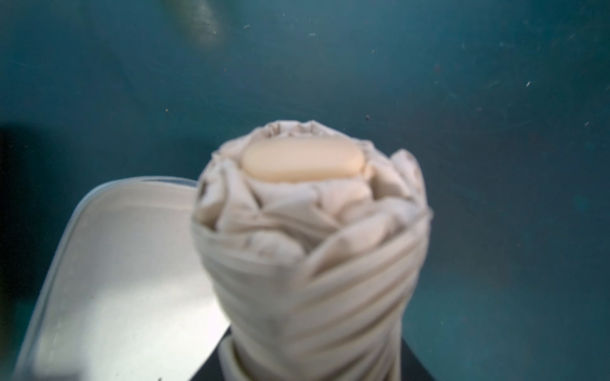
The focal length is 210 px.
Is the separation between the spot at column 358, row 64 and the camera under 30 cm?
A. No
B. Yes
B
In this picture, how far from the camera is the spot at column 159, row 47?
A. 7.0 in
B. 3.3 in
A
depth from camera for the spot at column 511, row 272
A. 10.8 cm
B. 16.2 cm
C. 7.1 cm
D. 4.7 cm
B
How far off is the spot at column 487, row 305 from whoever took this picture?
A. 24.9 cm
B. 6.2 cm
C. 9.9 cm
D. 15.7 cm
D
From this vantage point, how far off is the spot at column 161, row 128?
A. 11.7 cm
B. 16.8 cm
B
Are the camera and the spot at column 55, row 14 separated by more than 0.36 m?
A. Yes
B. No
B
